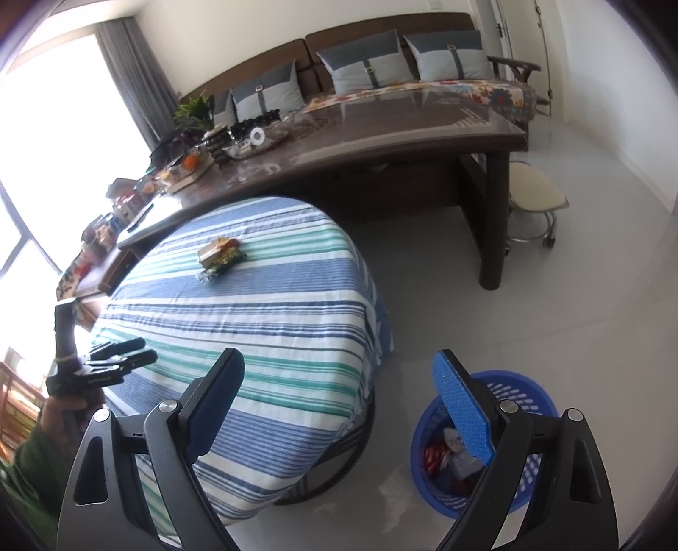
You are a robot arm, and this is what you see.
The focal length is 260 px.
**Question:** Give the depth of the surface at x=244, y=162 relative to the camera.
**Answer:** 701mm

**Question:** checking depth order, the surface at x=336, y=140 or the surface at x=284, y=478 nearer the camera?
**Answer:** the surface at x=284, y=478

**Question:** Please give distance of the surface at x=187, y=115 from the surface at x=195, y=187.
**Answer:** 261mm

